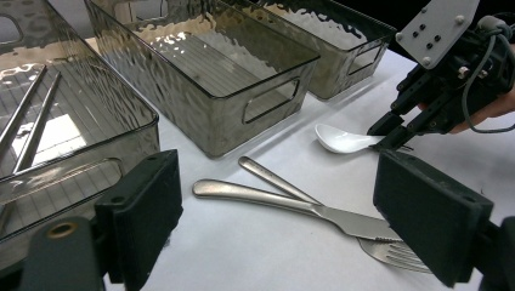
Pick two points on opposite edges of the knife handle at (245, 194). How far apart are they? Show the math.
Real size ≈ 11.3 cm
Edges: (193, 186), (316, 207)
Size in pixels = √((316 − 193)² + (207 − 186)²) = 125 px
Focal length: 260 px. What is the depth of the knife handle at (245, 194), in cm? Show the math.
Distance from the camera = focal length × real size ÷ size in pixels = 260 × 11.3 ÷ 125 = 23.5 cm
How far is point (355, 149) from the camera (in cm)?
29.9
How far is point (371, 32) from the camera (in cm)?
42.2
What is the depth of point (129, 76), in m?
0.321
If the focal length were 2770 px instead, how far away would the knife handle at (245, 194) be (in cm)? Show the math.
Distance from the camera = focal length × real size ÷ size in pixels = 2770 × 11.3 ÷ 125 = 250.4 cm
